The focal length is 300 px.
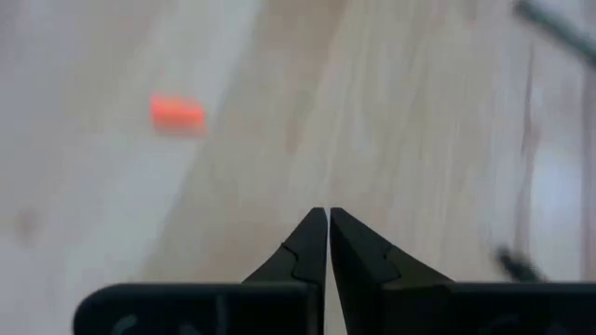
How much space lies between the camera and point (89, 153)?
138mm

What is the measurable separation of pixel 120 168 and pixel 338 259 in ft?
0.365

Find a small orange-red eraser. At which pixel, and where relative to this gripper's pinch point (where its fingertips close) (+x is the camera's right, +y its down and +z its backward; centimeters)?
(177, 113), offset (-7.1, -4.8, -3.9)

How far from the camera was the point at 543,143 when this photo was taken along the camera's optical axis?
198 mm

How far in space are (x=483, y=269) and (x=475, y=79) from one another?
121 mm

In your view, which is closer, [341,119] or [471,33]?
[341,119]

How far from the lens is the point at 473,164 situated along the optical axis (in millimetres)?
182

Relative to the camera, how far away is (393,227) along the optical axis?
0.528ft

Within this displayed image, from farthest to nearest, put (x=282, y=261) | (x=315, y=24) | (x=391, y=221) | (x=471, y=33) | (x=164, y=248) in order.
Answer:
(x=471, y=33) → (x=315, y=24) → (x=391, y=221) → (x=164, y=248) → (x=282, y=261)

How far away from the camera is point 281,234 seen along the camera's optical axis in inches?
5.81

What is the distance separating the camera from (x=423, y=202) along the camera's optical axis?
0.168 meters

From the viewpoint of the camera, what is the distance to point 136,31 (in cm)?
15.8

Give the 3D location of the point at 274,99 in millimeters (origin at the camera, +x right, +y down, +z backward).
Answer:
(-14, -39, -165)

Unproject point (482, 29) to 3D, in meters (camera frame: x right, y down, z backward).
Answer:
(0.130, -0.101, -0.213)

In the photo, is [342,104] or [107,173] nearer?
[107,173]

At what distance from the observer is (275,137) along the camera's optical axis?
160 mm

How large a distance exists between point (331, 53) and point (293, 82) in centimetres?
3.2

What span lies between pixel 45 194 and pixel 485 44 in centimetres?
27.3
